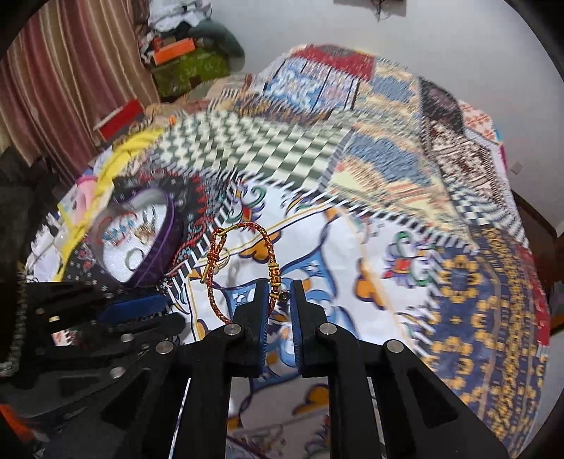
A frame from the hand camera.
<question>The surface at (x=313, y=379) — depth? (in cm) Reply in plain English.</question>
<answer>Maybe 12.6 cm.</answer>
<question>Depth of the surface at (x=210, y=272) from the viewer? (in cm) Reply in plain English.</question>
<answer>It's roughly 16.6 cm from the lens.</answer>
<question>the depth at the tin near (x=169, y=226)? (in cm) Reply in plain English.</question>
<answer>Around 17.8 cm.</answer>
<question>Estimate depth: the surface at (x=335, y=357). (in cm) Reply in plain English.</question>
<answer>That's 6.4 cm.</answer>
